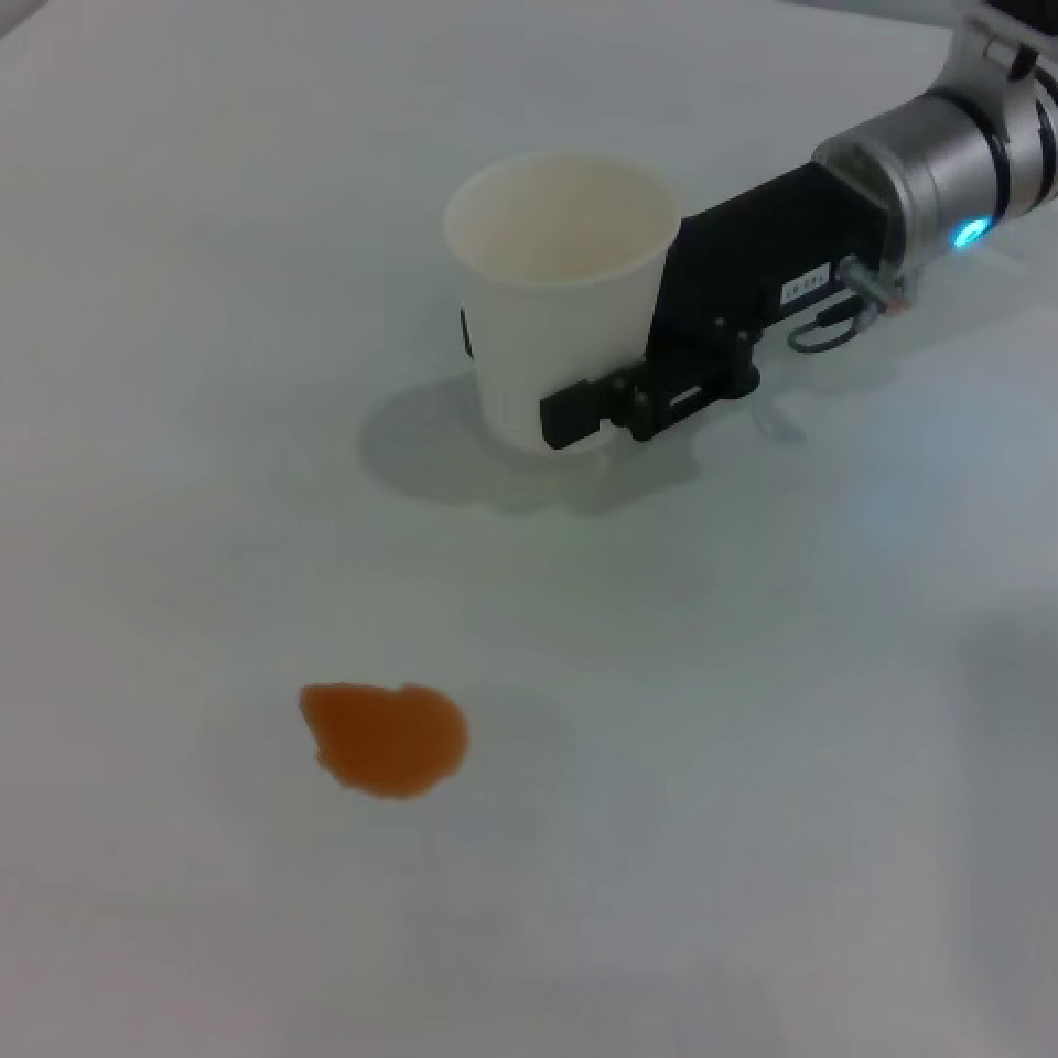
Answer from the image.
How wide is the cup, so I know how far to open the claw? Edge to edge, the cup spans 6.4 centimetres.
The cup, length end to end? The longest visible dimension of the cup is 10.1 centimetres.
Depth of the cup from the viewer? The cup appears at a camera distance of 40.5 centimetres.
